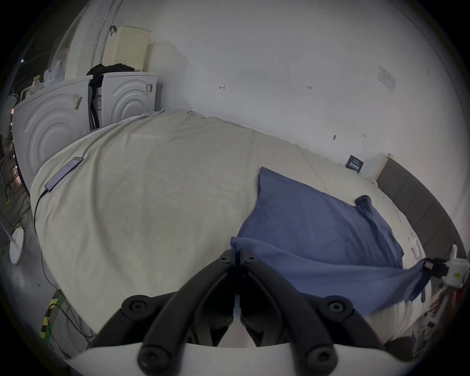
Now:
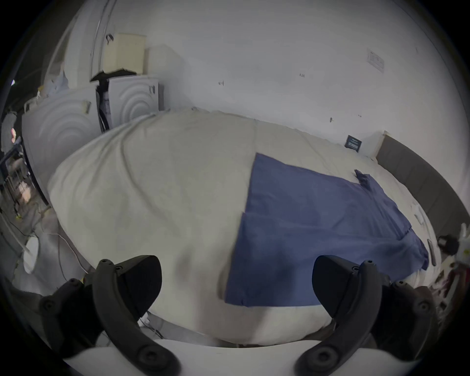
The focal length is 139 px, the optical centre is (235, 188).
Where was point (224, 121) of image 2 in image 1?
[218, 130]
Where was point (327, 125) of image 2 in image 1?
[330, 143]
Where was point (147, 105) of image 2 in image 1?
[143, 104]
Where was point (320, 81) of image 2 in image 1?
[327, 96]
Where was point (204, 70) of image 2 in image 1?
[206, 72]
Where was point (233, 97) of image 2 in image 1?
[233, 103]
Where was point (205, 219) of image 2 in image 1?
[167, 277]
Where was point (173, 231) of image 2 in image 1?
[130, 287]
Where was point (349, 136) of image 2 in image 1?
[351, 157]
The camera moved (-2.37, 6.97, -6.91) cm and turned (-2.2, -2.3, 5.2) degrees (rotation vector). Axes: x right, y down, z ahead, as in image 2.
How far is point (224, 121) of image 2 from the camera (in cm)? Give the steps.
Same point in image 1: (218, 130)
Lens distortion: too large to triangulate
Depth ≈ 74.2 cm
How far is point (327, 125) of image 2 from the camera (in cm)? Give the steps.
Same point in image 1: (330, 143)
Lens distortion: too large to triangulate
Depth ≈ 95.2 cm
